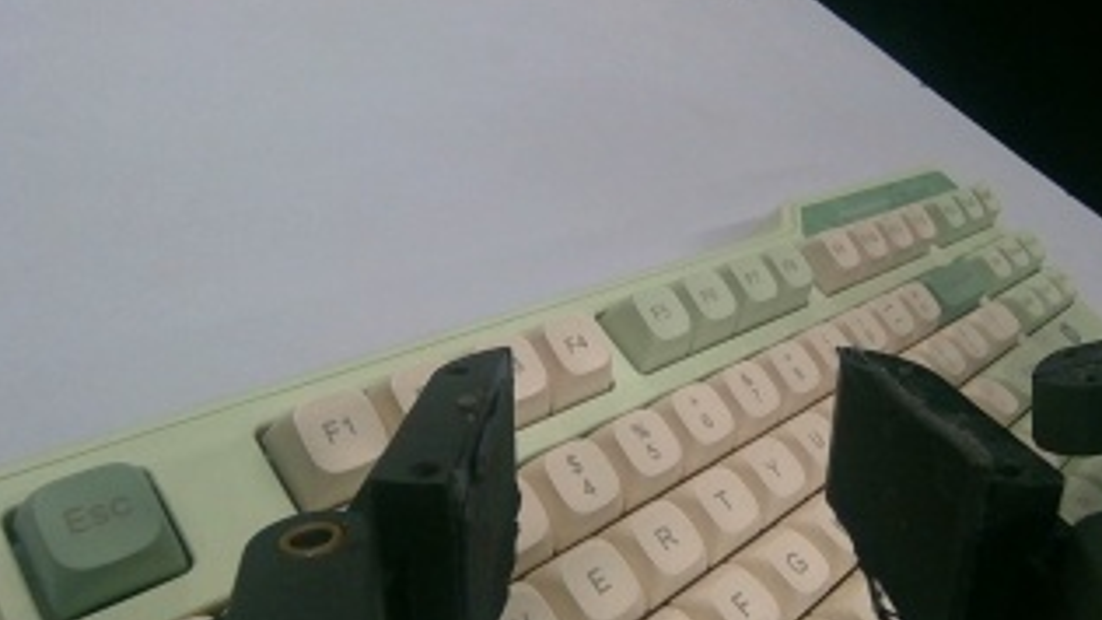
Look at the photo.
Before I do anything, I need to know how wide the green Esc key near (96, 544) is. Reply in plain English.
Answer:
In reality, the green Esc key near (96, 544) is 2.1 cm wide.
